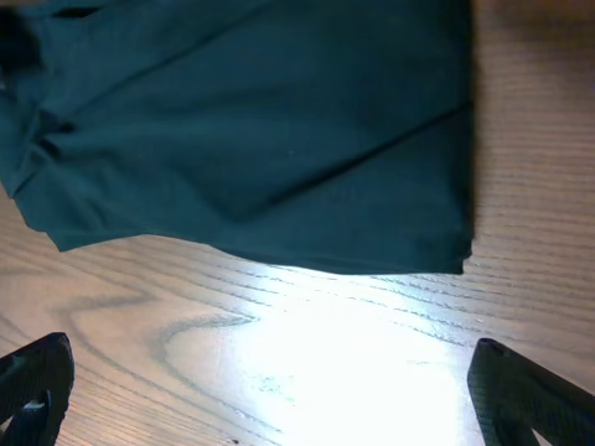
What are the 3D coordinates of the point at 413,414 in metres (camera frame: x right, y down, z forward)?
(0.069, 0.115, 0.247)

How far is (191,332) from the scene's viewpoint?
0.951 ft

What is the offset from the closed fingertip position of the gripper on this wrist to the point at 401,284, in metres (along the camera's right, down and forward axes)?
(0.065, 0.001, 0.140)

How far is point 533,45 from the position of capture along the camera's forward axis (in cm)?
19.4

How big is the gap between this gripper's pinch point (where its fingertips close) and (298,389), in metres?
0.19

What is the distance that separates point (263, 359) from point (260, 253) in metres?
0.08

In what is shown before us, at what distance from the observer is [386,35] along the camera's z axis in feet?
0.69

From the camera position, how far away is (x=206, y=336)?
286 millimetres

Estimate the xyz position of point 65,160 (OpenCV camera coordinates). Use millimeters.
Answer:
(-171, -46, 284)

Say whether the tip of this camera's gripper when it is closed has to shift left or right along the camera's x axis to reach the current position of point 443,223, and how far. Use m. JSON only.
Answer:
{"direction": "right", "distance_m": 0.082}

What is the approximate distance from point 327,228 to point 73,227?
0.646 ft

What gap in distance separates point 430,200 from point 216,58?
14.9 cm

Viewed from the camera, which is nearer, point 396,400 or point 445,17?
point 445,17

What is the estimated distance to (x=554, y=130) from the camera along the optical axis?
198mm

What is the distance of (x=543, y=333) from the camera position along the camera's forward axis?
0.709ft

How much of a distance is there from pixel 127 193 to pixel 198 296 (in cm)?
8.7

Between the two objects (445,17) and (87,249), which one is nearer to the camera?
(445,17)

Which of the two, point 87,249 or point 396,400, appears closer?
point 396,400

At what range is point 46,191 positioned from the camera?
0.961 ft

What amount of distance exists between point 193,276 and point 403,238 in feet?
0.48

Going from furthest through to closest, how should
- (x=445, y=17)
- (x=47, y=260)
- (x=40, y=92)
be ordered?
1. (x=47, y=260)
2. (x=40, y=92)
3. (x=445, y=17)

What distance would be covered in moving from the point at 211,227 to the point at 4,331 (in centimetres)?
26.8

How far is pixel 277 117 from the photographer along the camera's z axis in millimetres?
231

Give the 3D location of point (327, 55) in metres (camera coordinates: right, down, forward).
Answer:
(0.016, -0.091, 0.217)

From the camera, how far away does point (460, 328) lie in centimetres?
22.9

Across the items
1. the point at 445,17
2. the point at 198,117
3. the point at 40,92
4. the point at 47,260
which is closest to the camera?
the point at 445,17

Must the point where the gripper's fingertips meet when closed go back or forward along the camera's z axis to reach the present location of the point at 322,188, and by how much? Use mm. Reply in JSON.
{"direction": "forward", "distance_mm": 134}
